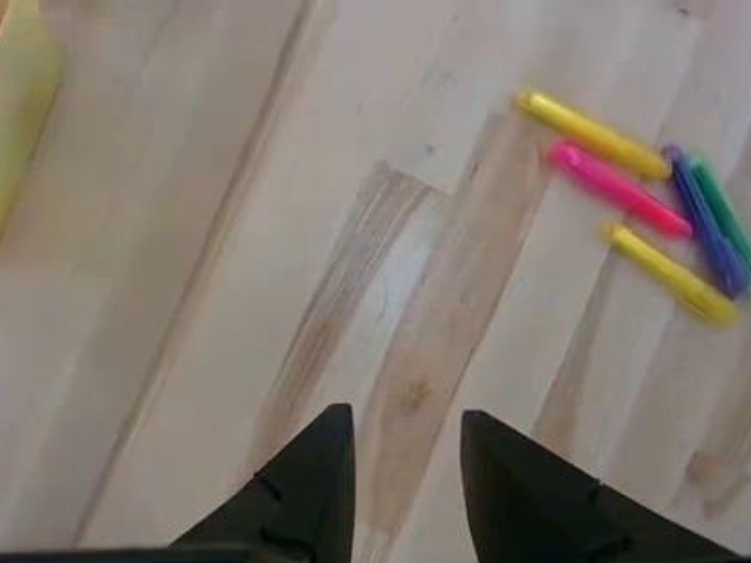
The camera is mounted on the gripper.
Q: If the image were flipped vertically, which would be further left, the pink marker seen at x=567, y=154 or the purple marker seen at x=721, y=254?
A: The pink marker.
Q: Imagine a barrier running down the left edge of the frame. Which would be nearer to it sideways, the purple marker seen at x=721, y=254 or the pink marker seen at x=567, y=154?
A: The pink marker.
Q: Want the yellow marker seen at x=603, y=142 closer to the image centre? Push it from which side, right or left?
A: Right.
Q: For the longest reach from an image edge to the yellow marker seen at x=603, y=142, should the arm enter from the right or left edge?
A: Left.
